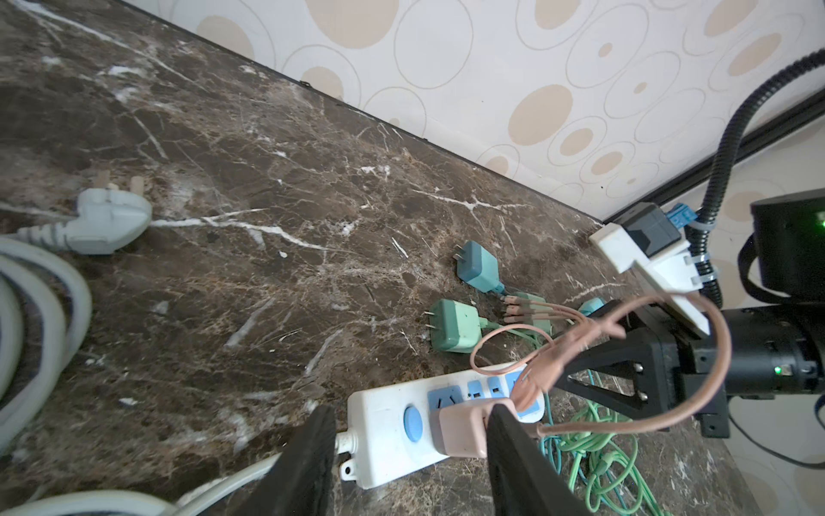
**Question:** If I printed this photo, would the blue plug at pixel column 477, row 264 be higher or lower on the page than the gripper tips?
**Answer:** higher

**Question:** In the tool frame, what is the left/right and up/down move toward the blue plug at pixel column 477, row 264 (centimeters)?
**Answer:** 7.9 cm to the right, 6.1 cm down

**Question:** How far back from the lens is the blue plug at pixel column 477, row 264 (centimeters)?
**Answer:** 31.9 cm

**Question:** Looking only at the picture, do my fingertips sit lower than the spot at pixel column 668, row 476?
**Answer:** no

